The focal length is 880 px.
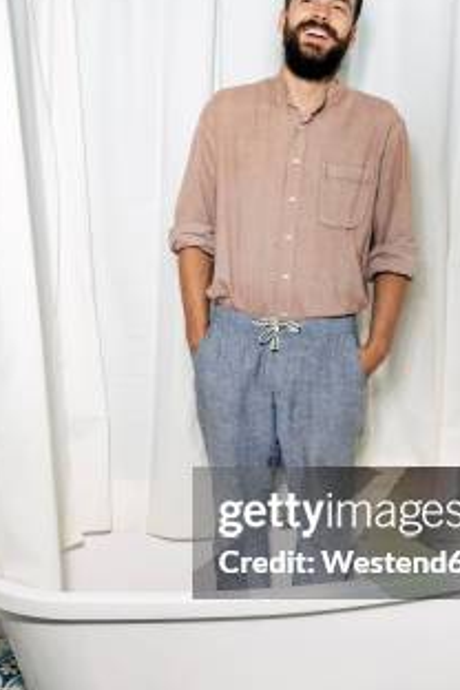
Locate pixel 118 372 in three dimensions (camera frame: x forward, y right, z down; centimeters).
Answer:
(220, -27, 7)

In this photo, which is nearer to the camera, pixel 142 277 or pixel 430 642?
pixel 430 642

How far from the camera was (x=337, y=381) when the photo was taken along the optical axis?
1.84 meters

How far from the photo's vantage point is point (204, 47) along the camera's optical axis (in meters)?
2.00

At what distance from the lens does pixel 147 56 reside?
2.03 meters

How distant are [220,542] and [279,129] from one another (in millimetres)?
946

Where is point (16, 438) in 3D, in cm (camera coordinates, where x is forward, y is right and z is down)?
(173, -41, 18)

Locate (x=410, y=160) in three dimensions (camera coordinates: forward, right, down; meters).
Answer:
(1.99, 0.42, -0.43)

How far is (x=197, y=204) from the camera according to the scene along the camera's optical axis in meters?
1.92

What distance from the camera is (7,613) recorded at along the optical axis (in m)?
1.63

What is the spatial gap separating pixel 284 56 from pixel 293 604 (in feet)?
3.95

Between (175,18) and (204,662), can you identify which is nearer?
(204,662)

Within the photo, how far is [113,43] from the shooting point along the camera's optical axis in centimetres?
202

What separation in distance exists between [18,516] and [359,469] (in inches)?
32.1

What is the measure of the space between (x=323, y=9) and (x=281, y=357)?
2.38ft

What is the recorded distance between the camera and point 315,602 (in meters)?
1.52

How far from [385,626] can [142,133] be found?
122cm

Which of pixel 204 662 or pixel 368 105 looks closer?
pixel 204 662

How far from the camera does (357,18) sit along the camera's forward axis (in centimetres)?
188

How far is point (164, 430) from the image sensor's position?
7.07 ft
